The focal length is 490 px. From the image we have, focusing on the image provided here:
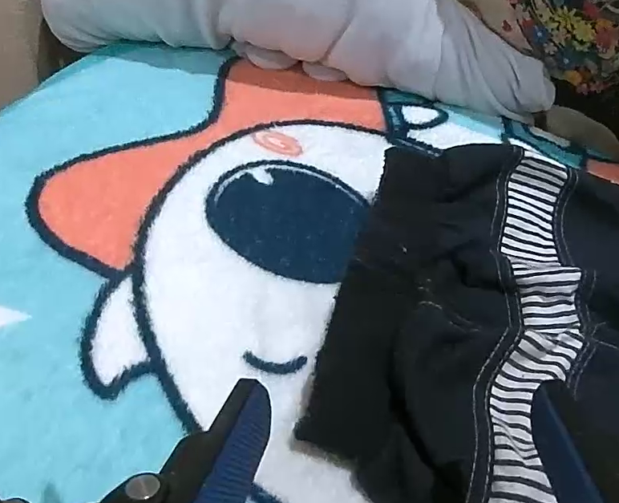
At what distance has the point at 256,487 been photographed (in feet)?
0.556

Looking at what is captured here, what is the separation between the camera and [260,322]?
0.221 metres

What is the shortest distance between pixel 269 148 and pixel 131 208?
99mm

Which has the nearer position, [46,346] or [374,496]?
[374,496]

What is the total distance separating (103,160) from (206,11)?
0.459 ft

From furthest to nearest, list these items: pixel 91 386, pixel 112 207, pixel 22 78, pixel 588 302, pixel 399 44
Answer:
pixel 22 78, pixel 399 44, pixel 112 207, pixel 588 302, pixel 91 386

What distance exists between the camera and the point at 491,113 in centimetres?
36.4

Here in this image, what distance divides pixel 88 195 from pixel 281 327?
14.1 cm

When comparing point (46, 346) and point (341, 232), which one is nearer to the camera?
point (46, 346)

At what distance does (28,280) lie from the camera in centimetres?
22.3

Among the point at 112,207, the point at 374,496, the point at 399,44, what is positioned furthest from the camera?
the point at 399,44

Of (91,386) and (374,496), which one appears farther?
(91,386)

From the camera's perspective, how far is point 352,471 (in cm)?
17.7

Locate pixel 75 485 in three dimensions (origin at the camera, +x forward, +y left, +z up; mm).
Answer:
(162, 95, -89)

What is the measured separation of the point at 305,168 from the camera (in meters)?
0.302

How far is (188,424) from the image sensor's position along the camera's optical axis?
7.28 inches

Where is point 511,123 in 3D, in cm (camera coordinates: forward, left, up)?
(36.2, -15.8, 10.4)

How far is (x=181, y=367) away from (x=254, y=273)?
6.1 cm

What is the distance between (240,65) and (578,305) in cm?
31.5

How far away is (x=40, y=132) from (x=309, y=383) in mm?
254

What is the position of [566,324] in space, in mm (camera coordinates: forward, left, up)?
(215, -124, -36)

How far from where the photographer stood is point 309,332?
219 mm

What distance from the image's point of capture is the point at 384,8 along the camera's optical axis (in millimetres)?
306
